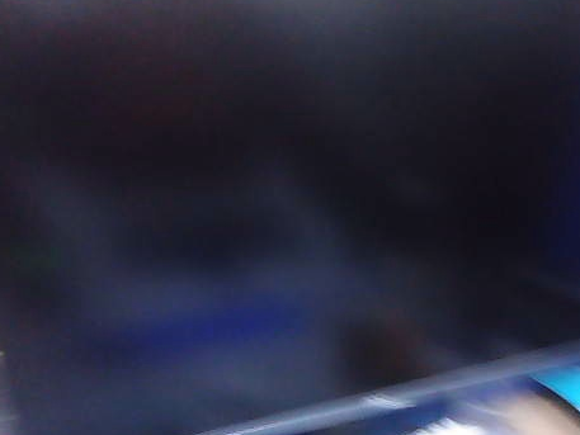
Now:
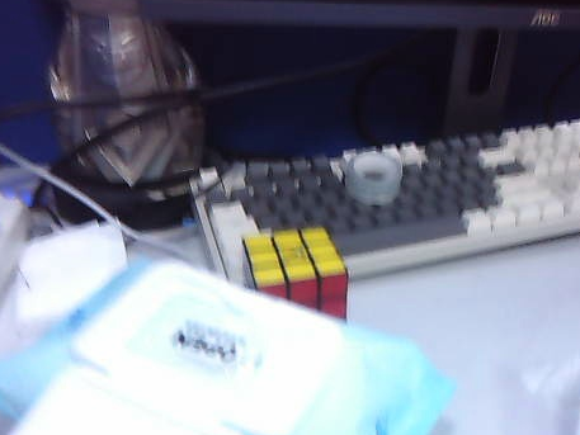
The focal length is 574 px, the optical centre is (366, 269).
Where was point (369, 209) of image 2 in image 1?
out of view
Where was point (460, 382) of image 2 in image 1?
out of view
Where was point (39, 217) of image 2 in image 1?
out of view
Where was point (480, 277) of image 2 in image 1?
out of view
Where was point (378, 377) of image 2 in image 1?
out of view
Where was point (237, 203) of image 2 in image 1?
out of view
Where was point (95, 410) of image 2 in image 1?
out of view
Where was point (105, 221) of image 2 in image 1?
out of view
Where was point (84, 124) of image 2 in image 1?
out of view
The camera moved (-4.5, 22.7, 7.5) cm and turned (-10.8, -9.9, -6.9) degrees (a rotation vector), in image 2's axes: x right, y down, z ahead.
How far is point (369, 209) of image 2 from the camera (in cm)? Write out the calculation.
In image 1: out of view, so can't triangulate
Estimated depth ≈ 45.8 cm
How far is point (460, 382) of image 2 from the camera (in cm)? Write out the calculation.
In image 1: out of view, so can't triangulate
Estimated depth ≈ 35.3 cm
